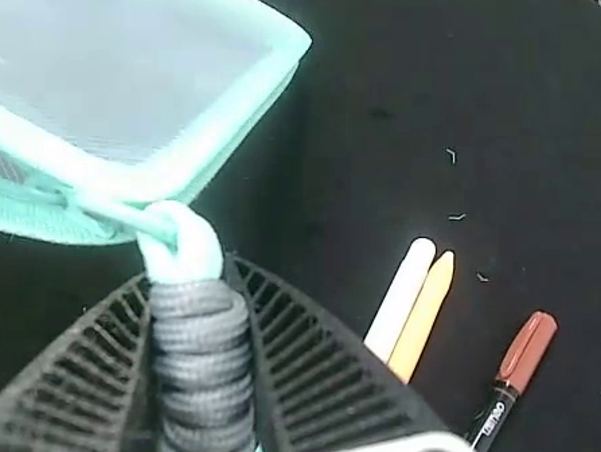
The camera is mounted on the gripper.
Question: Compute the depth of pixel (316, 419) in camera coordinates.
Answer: about 0.090 m

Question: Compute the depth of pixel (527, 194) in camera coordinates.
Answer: about 0.309 m

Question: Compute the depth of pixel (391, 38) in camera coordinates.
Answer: about 0.329 m

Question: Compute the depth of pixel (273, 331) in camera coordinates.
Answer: about 0.109 m

